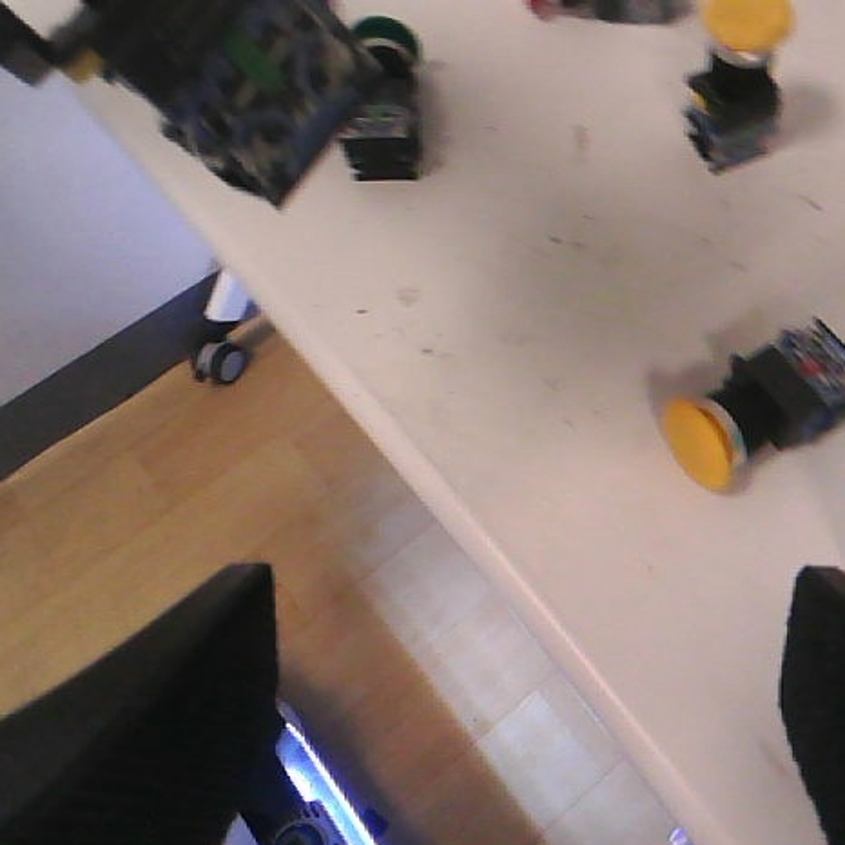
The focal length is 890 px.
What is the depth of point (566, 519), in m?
0.36
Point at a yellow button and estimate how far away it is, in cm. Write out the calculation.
Pixel: (700, 443)
Opposite edges: (671, 401), (728, 487)
Span in the image = √((728 - 671)² + (487 - 401)²) = 103 px
Actual span ≈ 4.0 cm
Depth = focal length · actual span / span in the image = 890 · 4.0 / 103 = 34.6 cm
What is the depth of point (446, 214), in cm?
43.4
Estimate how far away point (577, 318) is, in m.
0.41
